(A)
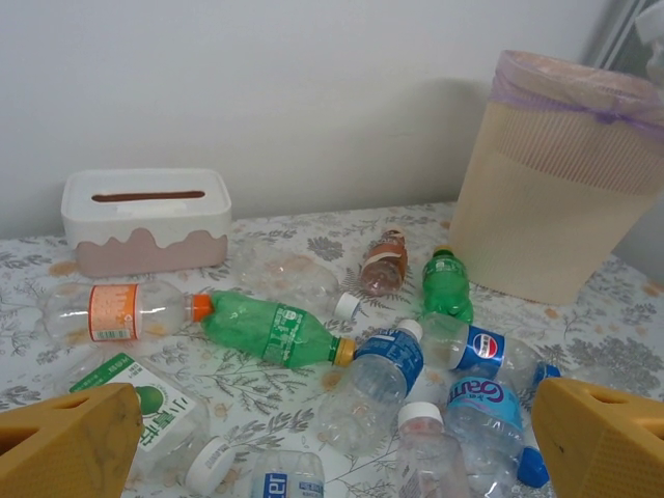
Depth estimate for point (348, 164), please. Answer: The range from the camera to point (348, 164) is 0.751 m.
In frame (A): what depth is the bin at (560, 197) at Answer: Judging by eye, the bin at (560, 197) is 0.510 m from the camera.
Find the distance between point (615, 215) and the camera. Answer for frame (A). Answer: Along the camera's viewing axis, point (615, 215) is 0.517 m out.
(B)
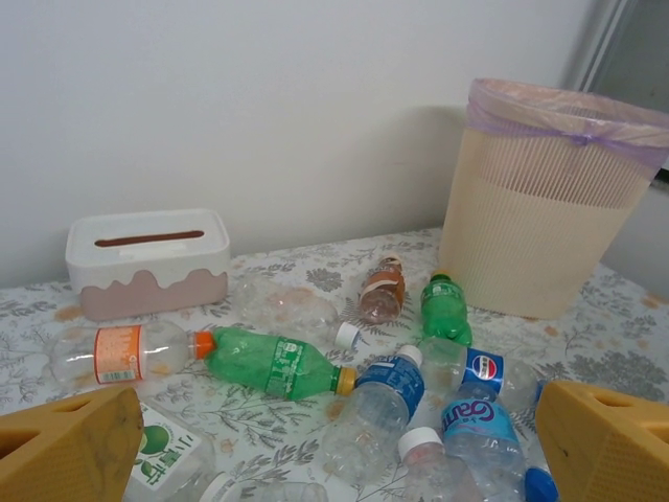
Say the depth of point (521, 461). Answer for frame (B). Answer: The distance between the camera and point (521, 461) comes out to 0.383 m.
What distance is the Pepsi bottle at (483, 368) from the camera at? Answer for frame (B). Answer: From where the picture was taken, the Pepsi bottle at (483, 368) is about 0.452 m away.
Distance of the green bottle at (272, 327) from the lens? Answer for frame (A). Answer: The estimated depth of the green bottle at (272, 327) from the camera is 0.413 m.
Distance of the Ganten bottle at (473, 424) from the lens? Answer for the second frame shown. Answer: The camera is separated from the Ganten bottle at (473, 424) by 0.394 m.
